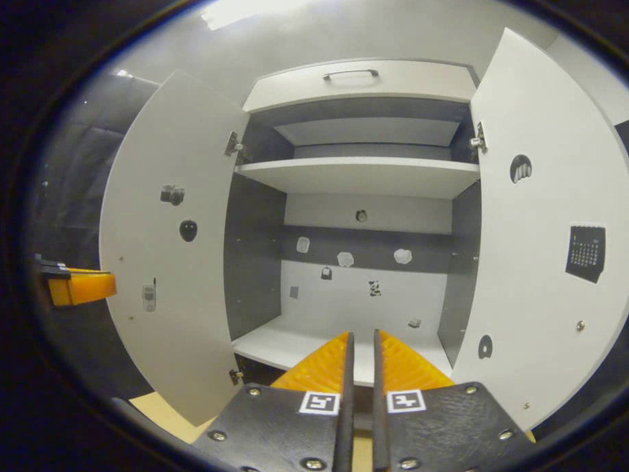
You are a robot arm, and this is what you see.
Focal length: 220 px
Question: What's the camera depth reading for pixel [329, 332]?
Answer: The camera is 558 mm from pixel [329, 332].

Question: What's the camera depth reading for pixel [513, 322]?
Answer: The camera is 137 mm from pixel [513, 322].

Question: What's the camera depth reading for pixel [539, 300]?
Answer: The camera is 102 mm from pixel [539, 300].

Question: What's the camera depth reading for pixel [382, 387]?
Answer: The camera is 68 mm from pixel [382, 387].

